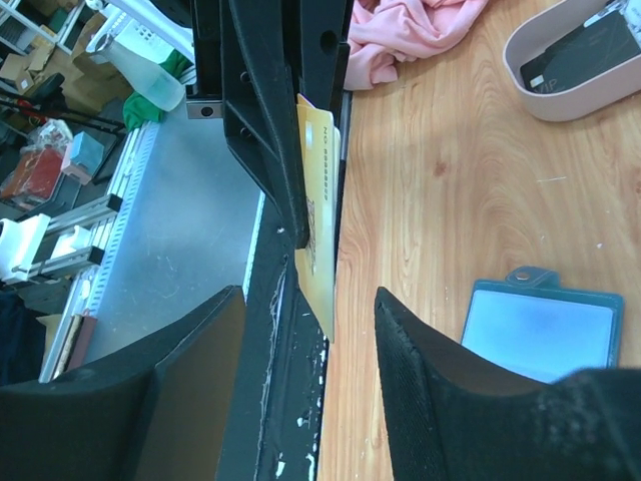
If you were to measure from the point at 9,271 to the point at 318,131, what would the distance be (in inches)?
38.55

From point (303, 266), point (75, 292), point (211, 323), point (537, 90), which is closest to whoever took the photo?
point (211, 323)

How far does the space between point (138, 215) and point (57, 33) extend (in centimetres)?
394.9

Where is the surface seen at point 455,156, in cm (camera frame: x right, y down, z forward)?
(13.4, -8.3, 42.7)

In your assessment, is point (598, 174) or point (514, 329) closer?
point (514, 329)

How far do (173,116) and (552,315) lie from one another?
2.527 ft

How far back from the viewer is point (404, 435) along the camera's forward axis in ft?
0.29

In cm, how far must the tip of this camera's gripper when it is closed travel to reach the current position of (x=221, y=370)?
4.3

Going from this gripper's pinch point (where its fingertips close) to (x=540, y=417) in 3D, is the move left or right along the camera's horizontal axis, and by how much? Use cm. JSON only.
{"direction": "right", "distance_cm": 2.6}

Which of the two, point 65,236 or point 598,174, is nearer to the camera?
point 598,174

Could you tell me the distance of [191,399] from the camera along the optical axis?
0.09 metres

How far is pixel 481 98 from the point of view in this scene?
0.44 m

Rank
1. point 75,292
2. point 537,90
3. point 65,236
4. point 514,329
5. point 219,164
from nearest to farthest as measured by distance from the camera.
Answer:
point 514,329 → point 537,90 → point 219,164 → point 75,292 → point 65,236

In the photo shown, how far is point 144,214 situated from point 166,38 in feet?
1.23

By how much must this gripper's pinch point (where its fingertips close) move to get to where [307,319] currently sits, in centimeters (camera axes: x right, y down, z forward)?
(-0.8, 6.3, 29.9)

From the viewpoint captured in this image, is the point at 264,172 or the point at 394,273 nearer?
the point at 264,172

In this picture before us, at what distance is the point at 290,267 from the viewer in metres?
0.49

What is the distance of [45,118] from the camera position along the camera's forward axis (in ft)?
11.47

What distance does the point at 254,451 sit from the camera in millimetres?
416

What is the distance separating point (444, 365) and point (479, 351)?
0.896 feet

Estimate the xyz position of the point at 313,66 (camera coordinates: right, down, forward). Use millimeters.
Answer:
(-3, -70, 173)

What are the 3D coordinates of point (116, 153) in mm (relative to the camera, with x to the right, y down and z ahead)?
(-1532, -651, 3229)

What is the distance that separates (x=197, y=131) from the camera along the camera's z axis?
30.16 inches

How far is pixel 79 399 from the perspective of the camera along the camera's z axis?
0.05 meters

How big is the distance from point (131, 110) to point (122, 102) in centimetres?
294.5

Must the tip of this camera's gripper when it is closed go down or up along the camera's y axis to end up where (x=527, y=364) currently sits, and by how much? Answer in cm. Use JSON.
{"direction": "down", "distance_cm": 6.9}

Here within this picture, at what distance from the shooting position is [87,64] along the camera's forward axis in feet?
10.92
